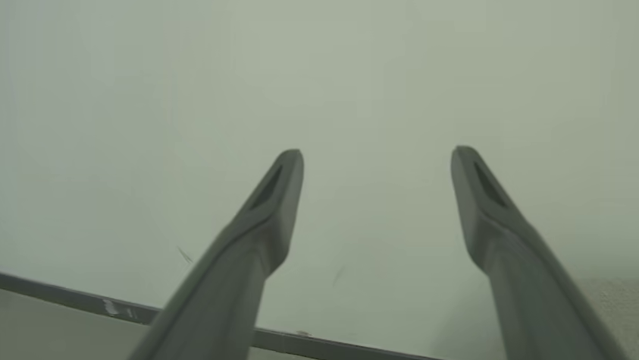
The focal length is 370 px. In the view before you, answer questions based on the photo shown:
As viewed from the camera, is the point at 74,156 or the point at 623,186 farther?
the point at 74,156

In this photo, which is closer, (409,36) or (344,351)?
(409,36)

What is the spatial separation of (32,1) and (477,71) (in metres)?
0.56

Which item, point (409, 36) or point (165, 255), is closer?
point (409, 36)

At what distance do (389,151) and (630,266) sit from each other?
315 mm

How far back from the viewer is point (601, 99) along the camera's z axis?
33.2cm

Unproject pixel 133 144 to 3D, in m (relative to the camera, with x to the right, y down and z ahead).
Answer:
(-0.262, -0.052, 0.554)

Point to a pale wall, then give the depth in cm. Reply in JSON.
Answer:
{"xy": [357, 26], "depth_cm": 37.7}

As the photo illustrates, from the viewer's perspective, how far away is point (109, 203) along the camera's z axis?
0.63 metres

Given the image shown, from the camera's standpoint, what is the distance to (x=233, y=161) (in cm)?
51.4

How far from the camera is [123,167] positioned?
22.89 inches

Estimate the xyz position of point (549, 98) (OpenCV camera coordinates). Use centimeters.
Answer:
(23.2, -8.2, 34.8)

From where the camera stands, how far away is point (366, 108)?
0.42 meters

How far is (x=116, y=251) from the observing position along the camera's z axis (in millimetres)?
686

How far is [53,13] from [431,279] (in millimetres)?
608

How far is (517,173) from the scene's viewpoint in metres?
0.40

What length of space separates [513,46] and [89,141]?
1.919 ft

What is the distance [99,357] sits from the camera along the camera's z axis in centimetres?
70.1
